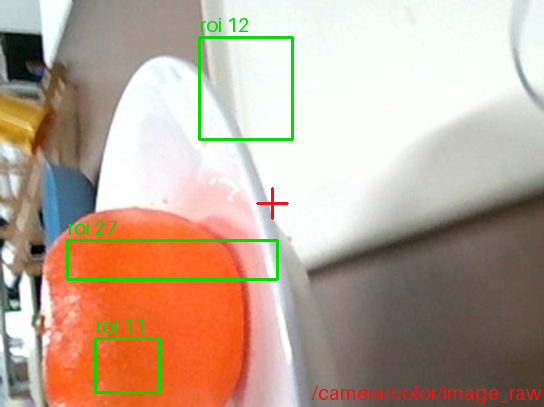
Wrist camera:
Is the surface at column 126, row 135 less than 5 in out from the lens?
No

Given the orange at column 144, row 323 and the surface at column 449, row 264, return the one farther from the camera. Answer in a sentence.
For the orange at column 144, row 323 versus the surface at column 449, row 264, the deeper object is the surface at column 449, row 264.

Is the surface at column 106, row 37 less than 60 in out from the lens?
Yes

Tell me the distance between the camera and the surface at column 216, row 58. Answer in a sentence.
The surface at column 216, row 58 sits 17.6 in from the camera.

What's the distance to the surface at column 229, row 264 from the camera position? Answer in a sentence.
The range from the camera to the surface at column 229, row 264 is 8.7 in.

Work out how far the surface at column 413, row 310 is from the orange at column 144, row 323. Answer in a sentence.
The vector from the surface at column 413, row 310 to the orange at column 144, row 323 has a length of 4.5 in.

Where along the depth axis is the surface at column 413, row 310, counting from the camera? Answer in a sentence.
The surface at column 413, row 310 has a depth from the camera of 10.7 in.

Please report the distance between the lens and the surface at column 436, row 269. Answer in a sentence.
The surface at column 436, row 269 is at a depth of 10.2 in.

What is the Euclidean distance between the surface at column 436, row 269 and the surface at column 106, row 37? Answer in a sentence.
The surface at column 436, row 269 and the surface at column 106, row 37 sit about 26.1 in from each other.

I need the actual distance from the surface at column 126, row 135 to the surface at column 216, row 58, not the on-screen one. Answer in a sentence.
The distance of the surface at column 126, row 135 from the surface at column 216, row 58 is about 8.2 in.

